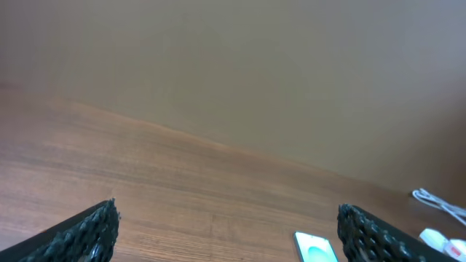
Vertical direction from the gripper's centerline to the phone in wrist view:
Down
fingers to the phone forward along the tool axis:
20.5 cm
